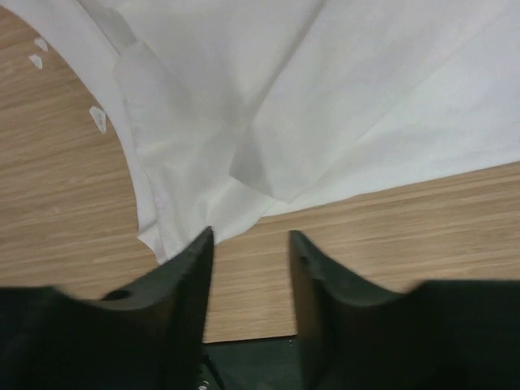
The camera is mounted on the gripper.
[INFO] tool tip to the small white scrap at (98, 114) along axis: 7.5 cm
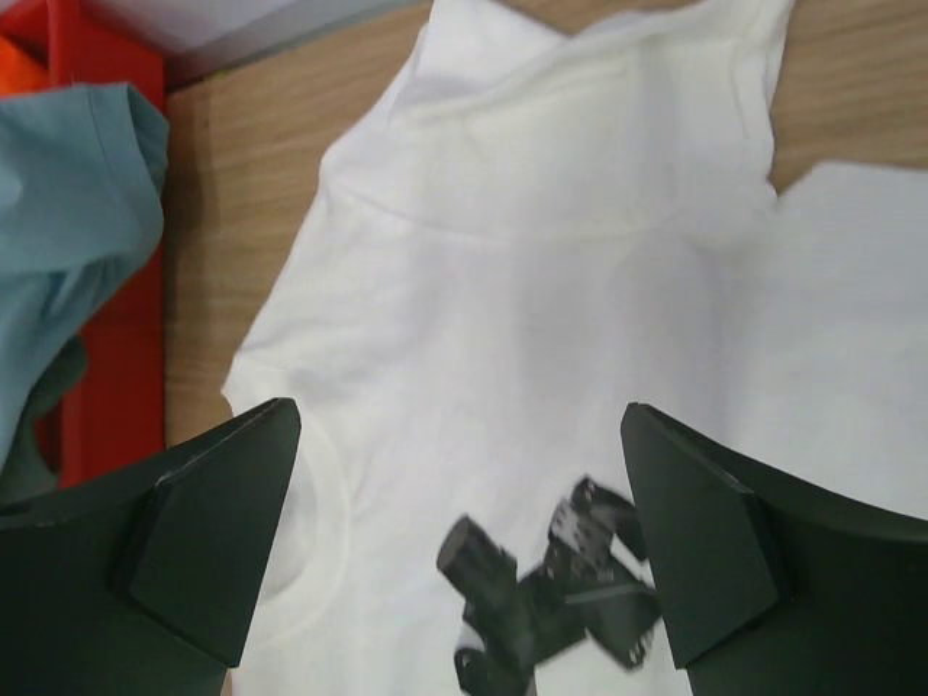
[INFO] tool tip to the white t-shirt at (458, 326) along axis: 10.5 cm
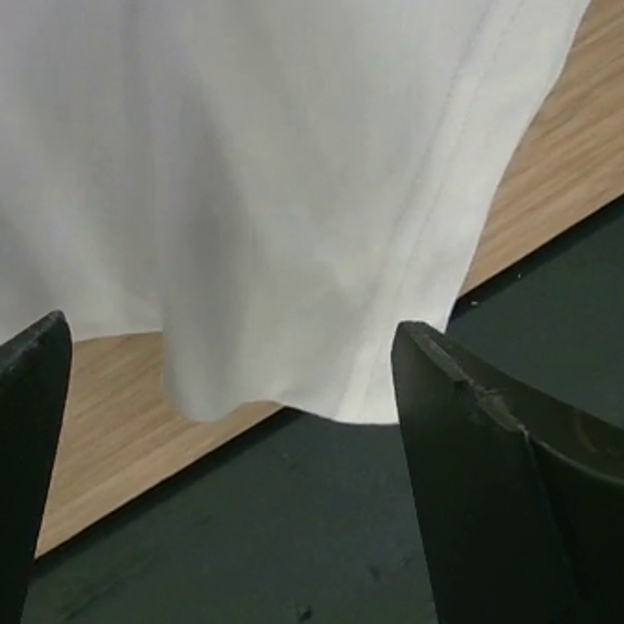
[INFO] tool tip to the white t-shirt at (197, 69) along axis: 4.2 cm
